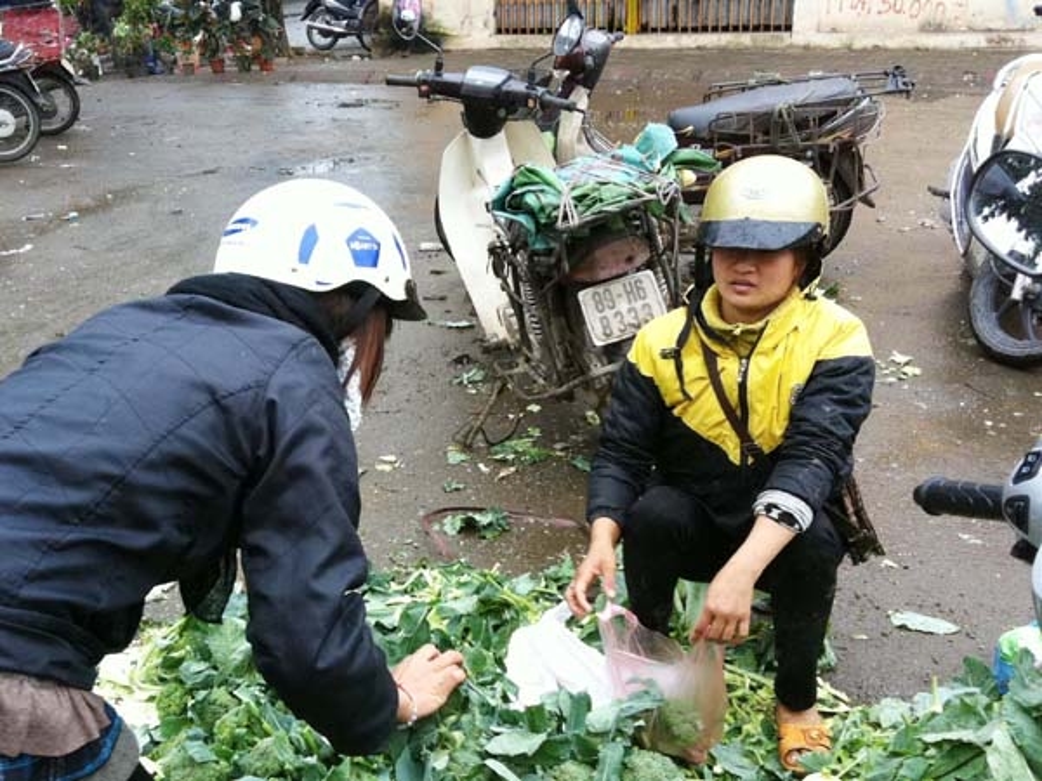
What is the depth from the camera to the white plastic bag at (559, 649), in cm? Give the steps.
Edges: (504, 660), (606, 660)
Physical size parallel to the image plane ≈ 24.2 cm
Size in pixels = 606 − 504 = 102 px
Focal length ≈ 1100 px
Distance = focal length × physical size ÷ size in pixels = 1100 × 24.2 ÷ 102 = 261.0 cm
